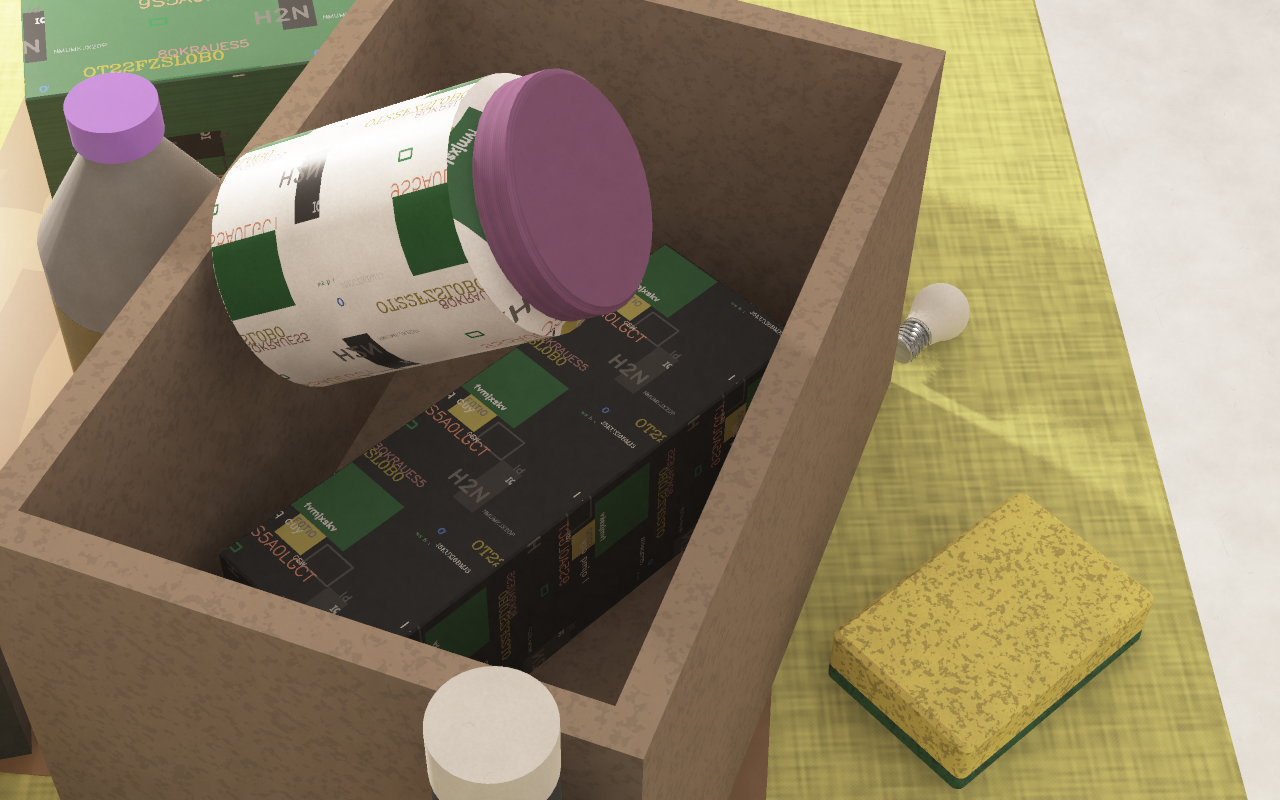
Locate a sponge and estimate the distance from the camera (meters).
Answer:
(988,638), 0.703 meters

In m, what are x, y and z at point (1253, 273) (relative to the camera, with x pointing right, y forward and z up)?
(0.563, 1.840, 0.116)

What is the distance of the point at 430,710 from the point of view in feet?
1.45

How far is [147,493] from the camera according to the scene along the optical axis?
62.5 cm

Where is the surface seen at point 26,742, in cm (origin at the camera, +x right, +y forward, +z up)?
(-21.1, 68.9, -11.8)

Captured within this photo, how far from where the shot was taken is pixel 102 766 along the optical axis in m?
0.62

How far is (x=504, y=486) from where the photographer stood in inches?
26.67

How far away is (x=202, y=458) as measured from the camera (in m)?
0.66

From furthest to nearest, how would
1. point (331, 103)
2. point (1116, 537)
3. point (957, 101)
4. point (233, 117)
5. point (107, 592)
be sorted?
1. point (957, 101)
2. point (233, 117)
3. point (1116, 537)
4. point (331, 103)
5. point (107, 592)

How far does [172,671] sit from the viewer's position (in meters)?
0.56

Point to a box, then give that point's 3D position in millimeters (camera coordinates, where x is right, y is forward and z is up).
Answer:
[532, 480], at (-36, 679, -27)

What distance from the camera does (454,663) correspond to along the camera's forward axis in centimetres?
52.1

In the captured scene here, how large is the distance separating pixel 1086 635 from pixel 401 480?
245 mm

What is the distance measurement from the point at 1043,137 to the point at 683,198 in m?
0.23

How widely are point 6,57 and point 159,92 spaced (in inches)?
6.50

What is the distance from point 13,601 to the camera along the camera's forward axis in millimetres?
564

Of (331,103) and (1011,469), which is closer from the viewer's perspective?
(331,103)

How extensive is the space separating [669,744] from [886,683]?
174 millimetres

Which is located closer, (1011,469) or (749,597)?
(749,597)
